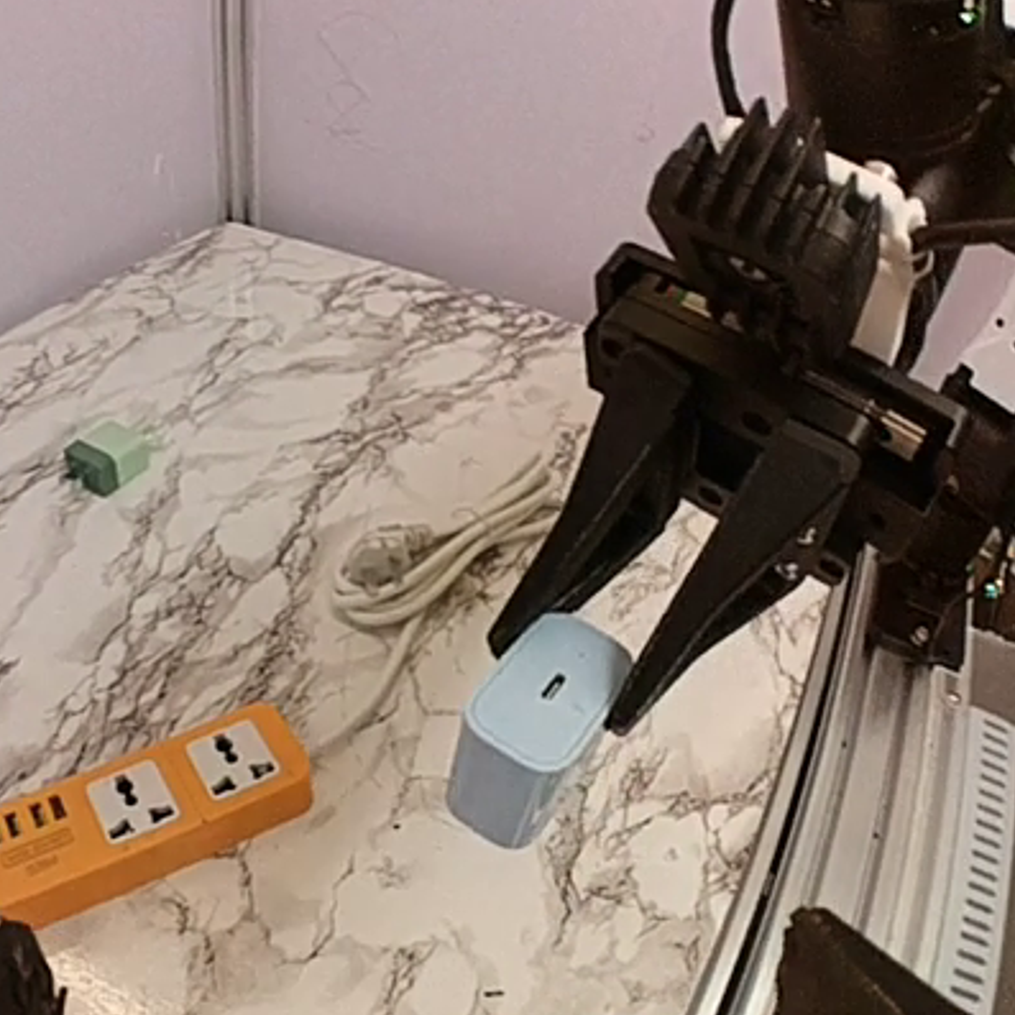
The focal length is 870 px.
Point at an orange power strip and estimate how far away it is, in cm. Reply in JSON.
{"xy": [70, 844], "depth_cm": 33.2}
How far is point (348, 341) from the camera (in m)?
0.72
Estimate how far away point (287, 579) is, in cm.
50.5
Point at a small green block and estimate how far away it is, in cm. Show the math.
Location: (111, 453)
Edges: (82, 482), (131, 433)
Apparent size = sqrt((131 - 82)^2 + (482 - 433)^2) = 69 px
Actual size: about 4.7 cm
Distance = focal length * actual size / apparent size = 870 * 4.7 / 69 = 59.3 cm
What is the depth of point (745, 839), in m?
0.38
